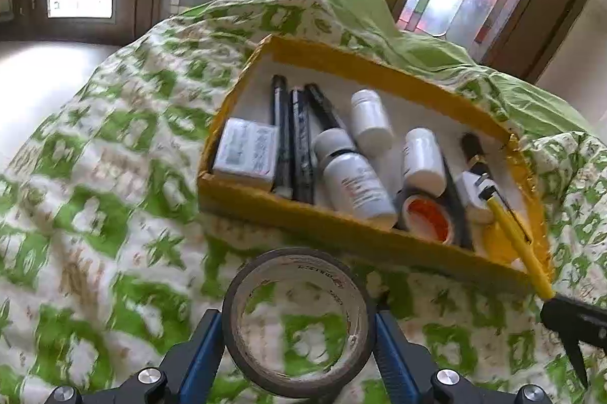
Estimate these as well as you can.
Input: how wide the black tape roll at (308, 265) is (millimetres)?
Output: 55 millimetres
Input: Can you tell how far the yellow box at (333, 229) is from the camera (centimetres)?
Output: 17.7 centimetres
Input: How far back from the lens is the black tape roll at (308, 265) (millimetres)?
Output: 121 millimetres
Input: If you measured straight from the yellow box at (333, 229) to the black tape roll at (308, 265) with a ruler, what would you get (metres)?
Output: 0.061 metres
